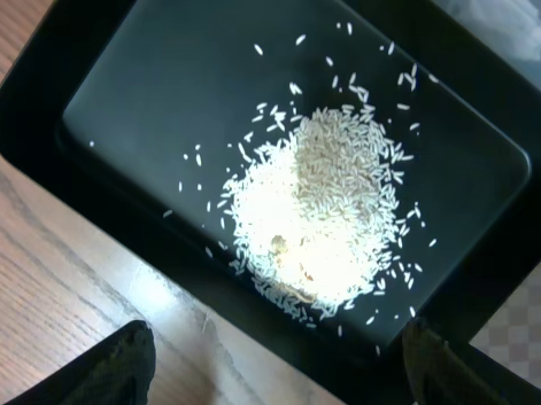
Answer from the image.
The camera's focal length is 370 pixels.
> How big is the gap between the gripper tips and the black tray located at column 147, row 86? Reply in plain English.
The Euclidean distance from the gripper fingertips to the black tray located at column 147, row 86 is 178 mm.
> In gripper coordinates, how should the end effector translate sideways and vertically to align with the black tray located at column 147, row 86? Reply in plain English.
The in-plane displacement from the gripper axis to the black tray located at column 147, row 86 amounts to 75 mm to the left and 40 mm up.
